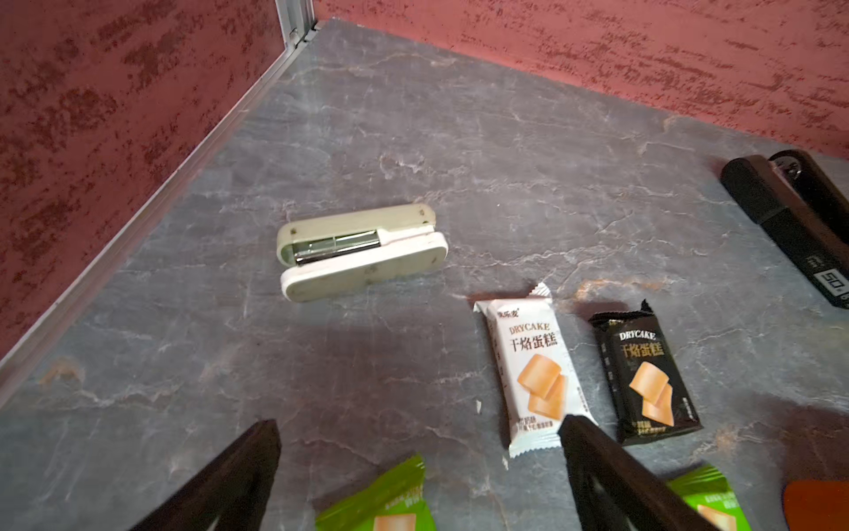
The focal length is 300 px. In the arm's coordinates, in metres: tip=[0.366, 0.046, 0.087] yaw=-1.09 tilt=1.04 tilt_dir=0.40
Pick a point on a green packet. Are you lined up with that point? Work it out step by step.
Green packet: at (375, 505)
Going straight down, the gripper lands at: (402, 446)
Gap right in the picture ≈ -0.013 m
Gap up in the picture ≈ -0.023 m
Picture right, in the arm's axes = (cos(yaw), sin(yaw)) = (cos(-1.09), sin(-1.09)) = (0.462, -0.887)
Picture up, in the arm's axes = (-sin(yaw), cos(yaw)) = (0.887, 0.462)
Move = gap right * picture right + gap up * picture up = -0.013 * (0.462, -0.887) + (-0.023) * (0.887, 0.462) = (-0.026, 0.001) m
Target = tip + move = (0.366, 0.046) + (-0.026, 0.001) = (0.340, 0.047) m
Length of the move = sqrt((-0.026)^2 + 0.001^2) = 0.026 m
Lined up (within 0.02 m)? 0.026 >= 0.02, so no
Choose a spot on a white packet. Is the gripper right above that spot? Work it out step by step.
White packet: at (528, 368)
Going straight down, the gripper lands at: (402, 446)
Gap right in the picture ≈ 0.070 m
Gap up in the picture ≈ 0.035 m
Picture right, in the arm's axes = (cos(yaw), sin(yaw)) = (cos(-1.09), sin(-1.09)) = (0.462, -0.887)
Picture up, in the arm's axes = (-sin(yaw), cos(yaw)) = (0.887, 0.462)
Move = gap right * picture right + gap up * picture up = 0.070 * (0.462, -0.887) + 0.035 * (0.887, 0.462) = (0.063, -0.046) m
Target = tip + move = (0.366, 0.046) + (0.063, -0.046) = (0.429, 0.000) m
Length of the move = sqrt(0.063^2 + (-0.046)^2) = 0.078 m
Lined up (within 0.02 m)? 0.078 >= 0.02, so no
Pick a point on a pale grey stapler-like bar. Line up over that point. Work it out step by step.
Pale grey stapler-like bar: at (363, 251)
Going straight down, the gripper lands at: (402, 446)
Gap right in the picture ≈ -0.029 m
Gap up in the picture ≈ 0.094 m
Picture right, in the arm's axes = (cos(yaw), sin(yaw)) = (cos(-1.09), sin(-1.09)) = (0.462, -0.887)
Picture up, in the arm's axes = (-sin(yaw), cos(yaw)) = (0.887, 0.462)
Move = gap right * picture right + gap up * picture up = -0.029 * (0.462, -0.887) + 0.094 * (0.887, 0.462) = (0.070, 0.069) m
Target = tip + move = (0.366, 0.046) + (0.070, 0.069) = (0.436, 0.115) m
Length of the move = sqrt(0.070^2 + 0.069^2) = 0.098 m
Lined up before moving (within 0.02 m)? 0.098 >= 0.02, so no
